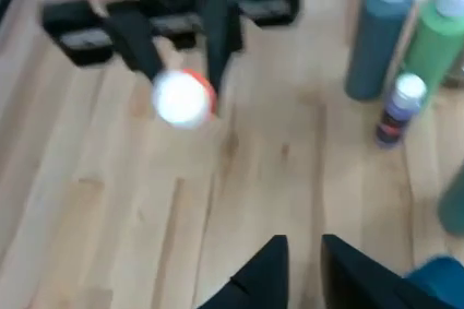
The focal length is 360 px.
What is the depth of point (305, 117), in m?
0.448
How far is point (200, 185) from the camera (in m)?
0.422
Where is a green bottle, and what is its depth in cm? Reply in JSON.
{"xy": [428, 68], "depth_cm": 36.0}
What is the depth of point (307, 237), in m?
0.392
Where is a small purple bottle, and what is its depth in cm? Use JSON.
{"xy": [402, 107], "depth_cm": 35.2}
